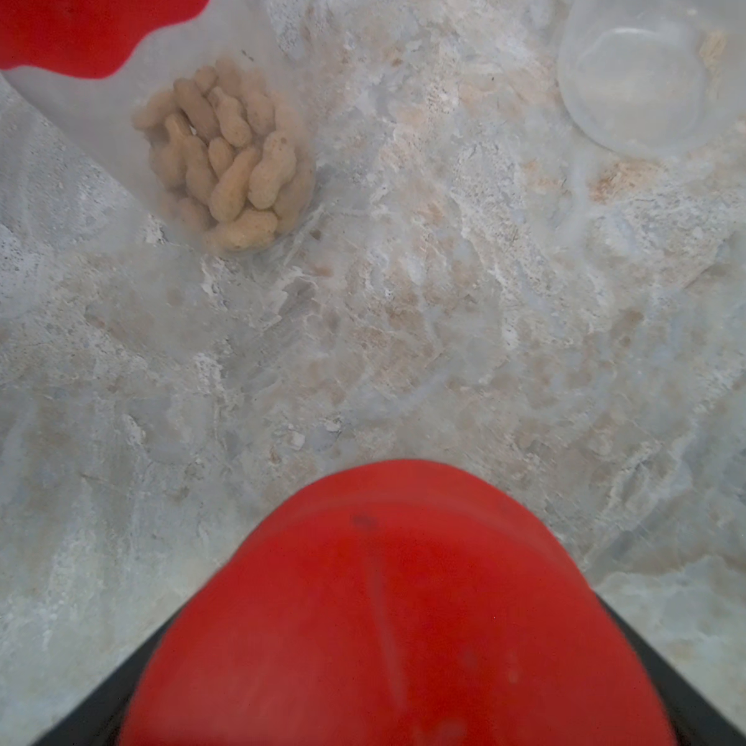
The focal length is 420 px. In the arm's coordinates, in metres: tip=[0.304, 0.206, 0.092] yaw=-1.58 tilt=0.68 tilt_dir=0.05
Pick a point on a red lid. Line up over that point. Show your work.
Red lid: at (73, 37)
Going straight down, the gripper lands at: (412, 548)
Gap right in the image: about -0.071 m
Gap up in the image: about 0.113 m
Image right, in the arm's axes = (cos(yaw), sin(yaw)) = (cos(-1.58), sin(-1.58)) = (-0.009, -1.000)
Image up, in the arm's axes = (-sin(yaw), cos(yaw)) = (1.000, -0.009)
Move = gap right * image right + gap up * image up = -0.071 * (-0.009, -1.000) + 0.113 * (1.000, -0.009) = (0.114, 0.070) m
New position = tip + move = (0.304, 0.206) + (0.114, 0.070) = (0.418, 0.276) m
Length of the move = sqrt(0.114^2 + 0.070^2) = 0.134 m
Lined up to begin with (within 0.02 m)? 0.134 >= 0.02, so no
